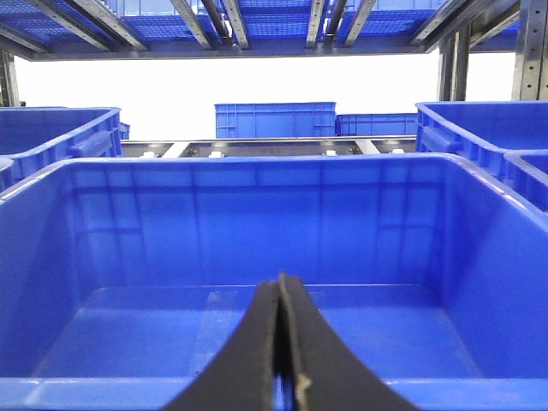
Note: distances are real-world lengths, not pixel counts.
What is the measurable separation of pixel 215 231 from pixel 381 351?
0.215 metres

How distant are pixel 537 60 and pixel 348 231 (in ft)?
3.673

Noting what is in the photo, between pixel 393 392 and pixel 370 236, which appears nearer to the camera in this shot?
pixel 393 392

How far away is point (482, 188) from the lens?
376 millimetres

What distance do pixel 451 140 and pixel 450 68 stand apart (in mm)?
1527

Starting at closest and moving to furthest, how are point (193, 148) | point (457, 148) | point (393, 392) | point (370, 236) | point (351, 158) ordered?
point (393, 392) → point (351, 158) → point (370, 236) → point (457, 148) → point (193, 148)

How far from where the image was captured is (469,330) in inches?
15.82

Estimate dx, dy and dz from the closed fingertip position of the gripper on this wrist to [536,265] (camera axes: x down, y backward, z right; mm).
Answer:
(18, -186, 185)

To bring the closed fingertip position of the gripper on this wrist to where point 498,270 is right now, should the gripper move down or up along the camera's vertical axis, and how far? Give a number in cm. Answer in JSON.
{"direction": "down", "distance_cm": 2.9}

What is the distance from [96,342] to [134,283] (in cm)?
9.3

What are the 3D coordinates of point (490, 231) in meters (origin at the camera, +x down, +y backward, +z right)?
(0.031, -0.364, 0.187)

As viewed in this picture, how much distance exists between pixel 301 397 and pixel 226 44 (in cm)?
212.6

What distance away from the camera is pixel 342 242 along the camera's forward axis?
0.483 m

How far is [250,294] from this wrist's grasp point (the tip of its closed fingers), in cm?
38.8

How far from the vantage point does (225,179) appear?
0.458 m

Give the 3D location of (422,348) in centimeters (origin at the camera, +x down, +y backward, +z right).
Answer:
(14.9, -41.2, 14.7)

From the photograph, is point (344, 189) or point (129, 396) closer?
point (129, 396)

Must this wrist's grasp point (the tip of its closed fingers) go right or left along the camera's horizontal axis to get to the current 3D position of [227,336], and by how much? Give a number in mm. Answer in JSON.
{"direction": "left", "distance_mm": 48}

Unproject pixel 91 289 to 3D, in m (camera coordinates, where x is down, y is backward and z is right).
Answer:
(0.110, -0.498, -0.211)

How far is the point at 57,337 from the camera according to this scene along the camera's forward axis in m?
0.429

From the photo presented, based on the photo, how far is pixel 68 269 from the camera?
1.494 feet

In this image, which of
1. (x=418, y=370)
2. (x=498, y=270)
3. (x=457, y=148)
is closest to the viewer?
(x=498, y=270)

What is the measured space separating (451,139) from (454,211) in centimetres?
18.7

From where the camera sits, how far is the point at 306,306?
3.77 inches

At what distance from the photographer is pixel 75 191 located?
462mm

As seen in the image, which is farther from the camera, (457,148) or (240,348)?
(457,148)

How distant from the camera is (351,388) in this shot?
0.066 metres
